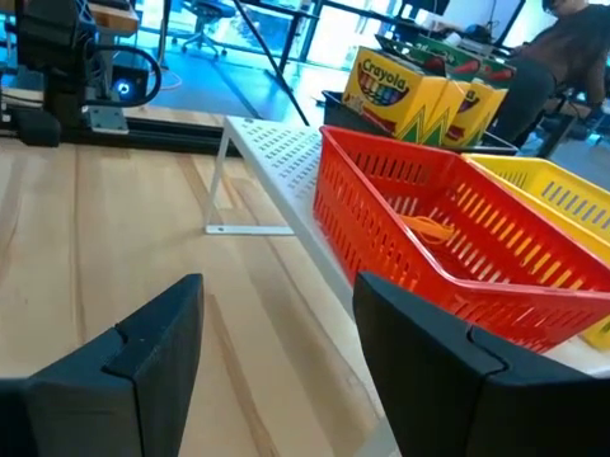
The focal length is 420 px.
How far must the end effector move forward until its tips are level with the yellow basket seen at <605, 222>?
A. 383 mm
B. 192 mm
B.
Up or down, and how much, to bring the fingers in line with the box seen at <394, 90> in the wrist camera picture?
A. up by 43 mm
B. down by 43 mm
A.
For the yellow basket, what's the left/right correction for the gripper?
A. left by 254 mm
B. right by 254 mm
B.
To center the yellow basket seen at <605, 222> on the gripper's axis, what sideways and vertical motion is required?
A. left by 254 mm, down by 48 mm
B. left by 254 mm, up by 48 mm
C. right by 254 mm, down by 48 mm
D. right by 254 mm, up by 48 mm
C.
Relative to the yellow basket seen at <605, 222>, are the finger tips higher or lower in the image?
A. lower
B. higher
A.
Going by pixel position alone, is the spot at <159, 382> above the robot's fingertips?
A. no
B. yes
A.
